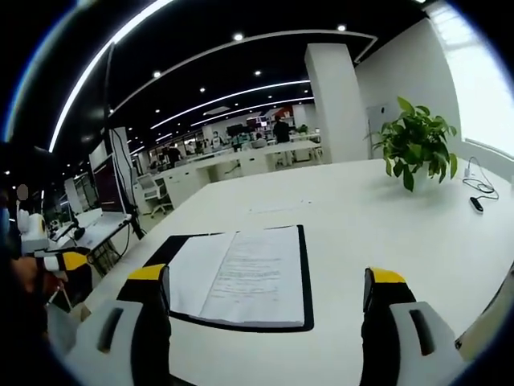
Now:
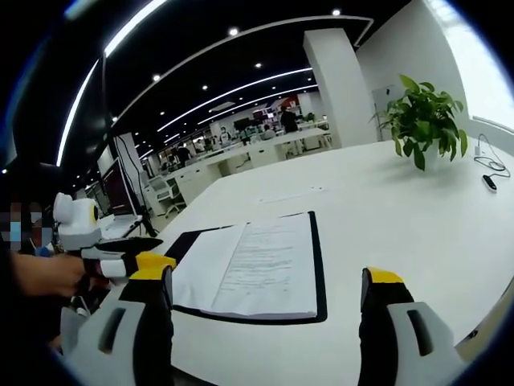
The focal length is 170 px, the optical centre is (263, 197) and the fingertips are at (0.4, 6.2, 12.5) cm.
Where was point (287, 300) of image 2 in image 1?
[275, 309]
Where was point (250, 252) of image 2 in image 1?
[239, 261]
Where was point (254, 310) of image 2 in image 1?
[244, 318]
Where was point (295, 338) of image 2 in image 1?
[284, 345]
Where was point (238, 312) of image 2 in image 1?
[228, 319]
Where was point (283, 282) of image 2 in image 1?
[271, 292]
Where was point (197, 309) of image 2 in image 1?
[186, 314]
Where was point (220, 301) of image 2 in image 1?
[209, 308]
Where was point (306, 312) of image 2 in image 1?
[293, 321]
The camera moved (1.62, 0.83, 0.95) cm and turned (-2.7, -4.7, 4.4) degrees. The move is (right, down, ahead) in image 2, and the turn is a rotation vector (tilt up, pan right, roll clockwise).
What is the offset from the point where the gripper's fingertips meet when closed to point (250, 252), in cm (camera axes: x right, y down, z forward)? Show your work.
In image 1: (239, 261)
Lens distortion: small
With the camera's turn undone = (239, 261) rotated by (2.7, 4.7, -4.4) degrees = (258, 253)
Disparity in x = 258 − 250 = 8 px, too small to triangulate
Depth by eye ≈ 37.8 cm
Right of the camera ≈ -3.1 cm
Down from the camera ≈ 12.8 cm
From the fingertips = (right, down, depth) − fingertips = (-3.1, 12.8, 37.8) − (0.4, 6.2, 12.5) = (-3.5, 6.6, 25.3) cm
Between the fingers? no
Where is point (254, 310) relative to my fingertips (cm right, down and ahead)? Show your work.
In image 1: (244, 318)
Lens distortion: too large to triangulate
Depth by eye ≈ 22.9 cm
Right of the camera ≈ -1.4 cm
Down from the camera ≈ 18.1 cm
From the fingertips = (right, down, depth) − fingertips = (-1.4, 18.1, 22.9) − (0.4, 6.2, 12.5) = (-1.8, 11.9, 10.4) cm
Between the fingers? no
